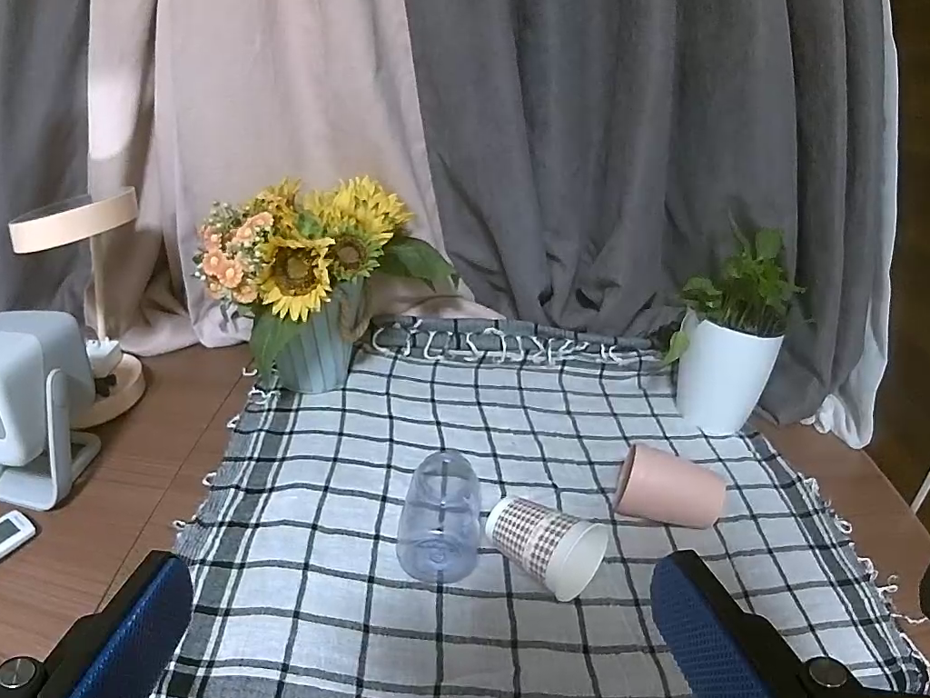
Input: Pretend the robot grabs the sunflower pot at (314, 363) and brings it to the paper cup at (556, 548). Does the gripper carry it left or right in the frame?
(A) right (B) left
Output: (A) right
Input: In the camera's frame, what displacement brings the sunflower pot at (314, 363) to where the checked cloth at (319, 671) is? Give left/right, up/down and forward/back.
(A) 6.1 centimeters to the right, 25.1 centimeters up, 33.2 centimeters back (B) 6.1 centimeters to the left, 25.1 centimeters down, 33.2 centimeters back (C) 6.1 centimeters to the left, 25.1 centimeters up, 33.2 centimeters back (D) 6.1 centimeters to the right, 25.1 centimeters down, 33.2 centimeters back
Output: (D) 6.1 centimeters to the right, 25.1 centimeters down, 33.2 centimeters back
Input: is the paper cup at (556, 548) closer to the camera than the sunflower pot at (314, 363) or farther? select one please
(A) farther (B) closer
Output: (B) closer
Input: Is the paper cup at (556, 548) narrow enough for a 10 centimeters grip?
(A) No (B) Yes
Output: (B) Yes
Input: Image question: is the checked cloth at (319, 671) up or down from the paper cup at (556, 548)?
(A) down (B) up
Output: (A) down
